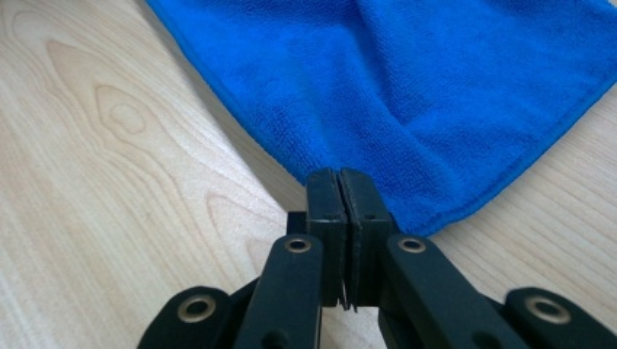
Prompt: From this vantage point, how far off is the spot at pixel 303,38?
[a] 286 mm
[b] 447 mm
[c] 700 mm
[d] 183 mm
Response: d

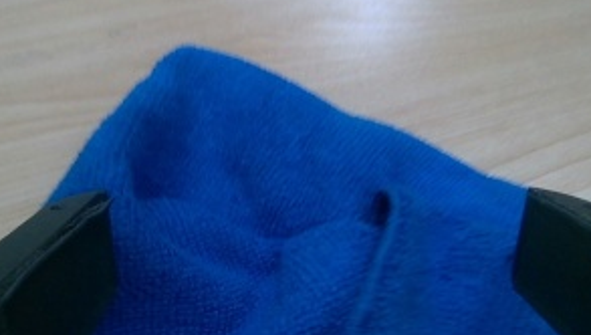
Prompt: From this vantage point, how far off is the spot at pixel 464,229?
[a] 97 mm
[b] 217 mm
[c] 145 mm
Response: c

